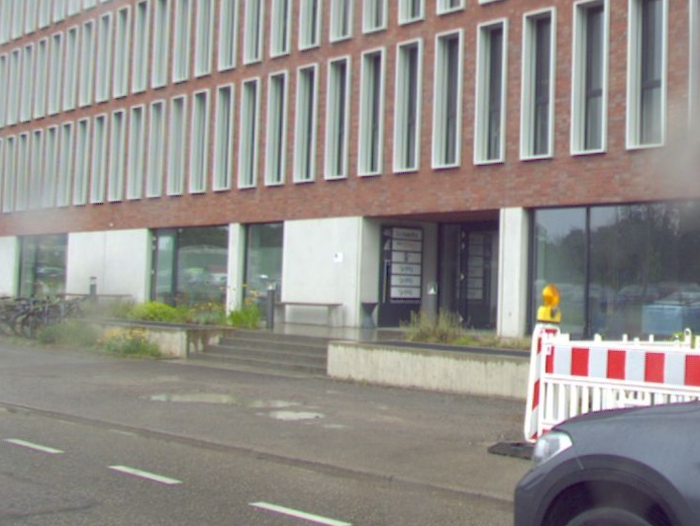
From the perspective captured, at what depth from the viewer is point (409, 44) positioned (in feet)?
76.5

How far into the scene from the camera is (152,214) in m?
32.7

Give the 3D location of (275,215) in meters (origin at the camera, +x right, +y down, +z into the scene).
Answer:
(-1.88, -1.20, 27.23)

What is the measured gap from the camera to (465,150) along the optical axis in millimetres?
21492

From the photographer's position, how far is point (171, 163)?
31.9 meters

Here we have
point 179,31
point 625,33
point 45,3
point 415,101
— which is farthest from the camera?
point 45,3

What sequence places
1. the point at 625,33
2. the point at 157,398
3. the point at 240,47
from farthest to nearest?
the point at 240,47 > the point at 625,33 > the point at 157,398

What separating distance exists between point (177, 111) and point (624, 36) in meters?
17.2

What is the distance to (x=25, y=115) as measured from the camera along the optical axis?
41.7m

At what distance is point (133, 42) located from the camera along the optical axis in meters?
34.1

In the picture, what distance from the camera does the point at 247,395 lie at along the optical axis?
14884mm

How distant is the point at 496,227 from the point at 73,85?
20006mm

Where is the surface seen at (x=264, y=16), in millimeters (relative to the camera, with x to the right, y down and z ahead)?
(-2293, -6557, 28128)

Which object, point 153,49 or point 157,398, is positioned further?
point 153,49

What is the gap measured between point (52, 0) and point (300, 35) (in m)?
17.1

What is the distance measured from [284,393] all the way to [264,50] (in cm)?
1528

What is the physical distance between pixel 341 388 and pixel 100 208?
22.0 m

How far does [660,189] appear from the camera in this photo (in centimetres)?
1736

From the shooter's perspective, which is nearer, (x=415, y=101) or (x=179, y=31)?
(x=415, y=101)

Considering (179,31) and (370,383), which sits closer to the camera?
(370,383)

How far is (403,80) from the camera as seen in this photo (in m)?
23.4

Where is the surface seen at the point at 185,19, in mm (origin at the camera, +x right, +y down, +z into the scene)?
(-4971, -7305, 32094)

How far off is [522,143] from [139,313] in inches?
455
